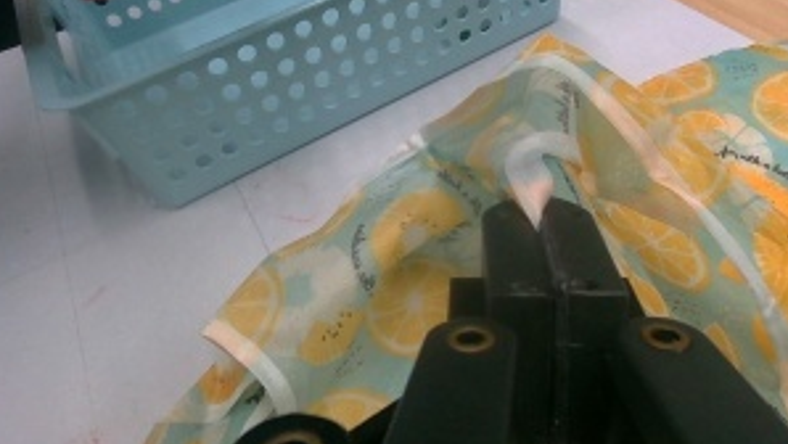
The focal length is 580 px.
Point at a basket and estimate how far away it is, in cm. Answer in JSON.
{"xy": [210, 70], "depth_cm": 26.8}
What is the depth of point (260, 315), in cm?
20.5
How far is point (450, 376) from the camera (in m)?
0.07
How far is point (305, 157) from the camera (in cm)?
32.7
